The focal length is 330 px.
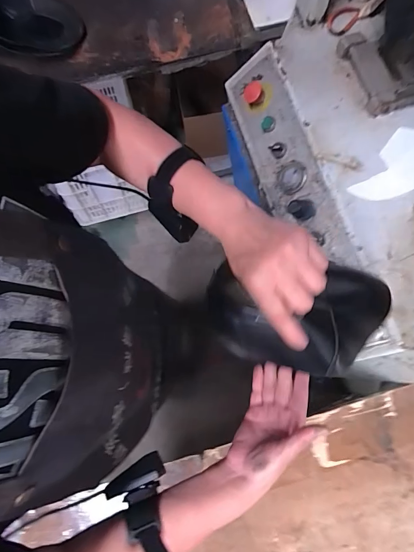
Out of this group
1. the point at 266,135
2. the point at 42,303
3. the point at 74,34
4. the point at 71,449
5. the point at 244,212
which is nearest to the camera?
the point at 42,303

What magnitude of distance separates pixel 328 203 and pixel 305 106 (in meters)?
0.19

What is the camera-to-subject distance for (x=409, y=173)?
0.58 meters

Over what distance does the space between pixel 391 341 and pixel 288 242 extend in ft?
1.11

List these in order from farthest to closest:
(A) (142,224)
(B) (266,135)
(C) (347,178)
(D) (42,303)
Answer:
(A) (142,224) → (B) (266,135) → (C) (347,178) → (D) (42,303)

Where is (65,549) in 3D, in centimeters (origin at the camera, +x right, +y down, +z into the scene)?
(-14.8, 28.6, 34.7)

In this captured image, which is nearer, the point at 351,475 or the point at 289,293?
the point at 289,293

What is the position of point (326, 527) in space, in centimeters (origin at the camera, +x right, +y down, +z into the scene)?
(22.1, 46.6, 61.6)

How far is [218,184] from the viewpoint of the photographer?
0.35m

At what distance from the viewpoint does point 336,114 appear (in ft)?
2.06

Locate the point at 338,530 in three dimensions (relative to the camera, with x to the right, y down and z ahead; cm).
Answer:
(24.2, 46.8, 61.1)

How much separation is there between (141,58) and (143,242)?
2.655ft

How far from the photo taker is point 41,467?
256 mm

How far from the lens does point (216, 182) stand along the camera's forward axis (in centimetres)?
35.5

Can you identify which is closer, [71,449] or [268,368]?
[71,449]

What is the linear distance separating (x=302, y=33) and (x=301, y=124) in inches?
7.85

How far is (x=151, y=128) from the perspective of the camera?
37.8 cm

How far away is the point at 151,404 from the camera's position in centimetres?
45.5

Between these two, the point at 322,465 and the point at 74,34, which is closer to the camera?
the point at 322,465

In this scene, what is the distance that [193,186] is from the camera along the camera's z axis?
36.0 centimetres

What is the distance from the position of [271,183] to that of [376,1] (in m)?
0.40

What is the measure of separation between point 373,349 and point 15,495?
1.656ft

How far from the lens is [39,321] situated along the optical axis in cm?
25.8
